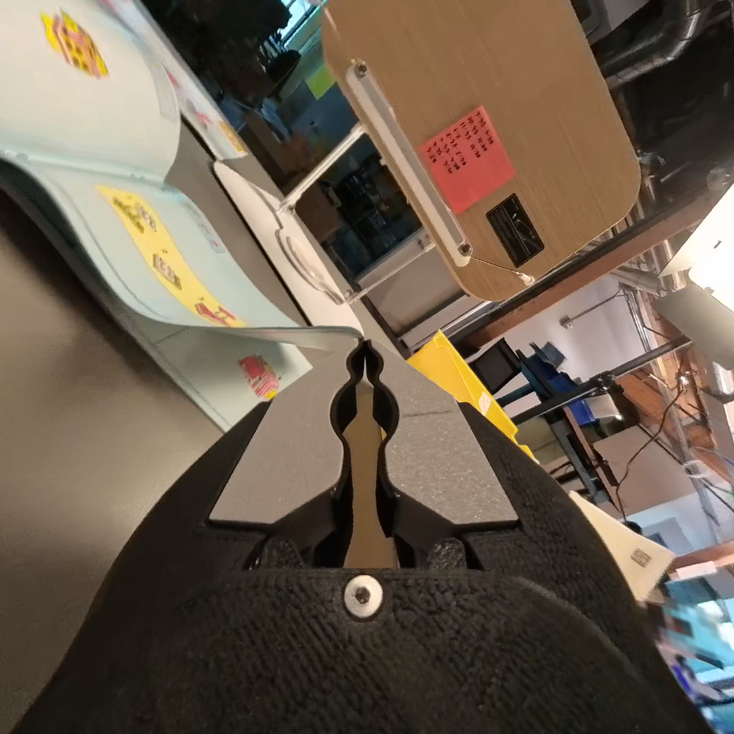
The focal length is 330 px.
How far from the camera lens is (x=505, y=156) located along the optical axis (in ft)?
1.14

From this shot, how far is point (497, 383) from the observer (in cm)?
297.0

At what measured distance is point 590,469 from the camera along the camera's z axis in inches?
88.25

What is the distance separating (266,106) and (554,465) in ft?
20.18

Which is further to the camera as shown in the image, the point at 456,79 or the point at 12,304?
the point at 456,79

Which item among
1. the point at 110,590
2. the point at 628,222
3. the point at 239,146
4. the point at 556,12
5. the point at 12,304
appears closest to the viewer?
the point at 110,590

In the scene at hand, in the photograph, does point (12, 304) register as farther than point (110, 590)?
Yes

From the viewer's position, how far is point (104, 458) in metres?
0.11

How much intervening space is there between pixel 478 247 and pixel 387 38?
0.710 ft

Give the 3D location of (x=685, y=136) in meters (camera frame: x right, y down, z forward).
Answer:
(2.326, -1.682, 2.406)

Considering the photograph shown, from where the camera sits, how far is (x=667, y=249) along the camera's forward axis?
8.880 ft

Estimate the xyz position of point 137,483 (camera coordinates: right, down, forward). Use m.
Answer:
(-0.083, 0.042, 0.117)

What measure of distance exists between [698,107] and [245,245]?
3823 millimetres

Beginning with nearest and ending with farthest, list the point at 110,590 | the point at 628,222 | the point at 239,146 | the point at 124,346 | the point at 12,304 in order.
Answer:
the point at 110,590 → the point at 12,304 → the point at 124,346 → the point at 239,146 → the point at 628,222

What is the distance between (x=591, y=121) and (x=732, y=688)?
261.21 inches

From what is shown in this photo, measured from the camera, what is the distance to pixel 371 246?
4.17 m

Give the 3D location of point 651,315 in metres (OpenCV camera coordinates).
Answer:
(3.590, -0.644, 4.130)

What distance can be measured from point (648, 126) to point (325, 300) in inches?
149.83

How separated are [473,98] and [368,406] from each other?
33.5 centimetres

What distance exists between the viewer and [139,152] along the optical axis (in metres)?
0.19

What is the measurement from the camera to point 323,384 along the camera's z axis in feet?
0.34

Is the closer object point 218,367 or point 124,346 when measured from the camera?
point 124,346

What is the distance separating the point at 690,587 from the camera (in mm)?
4771
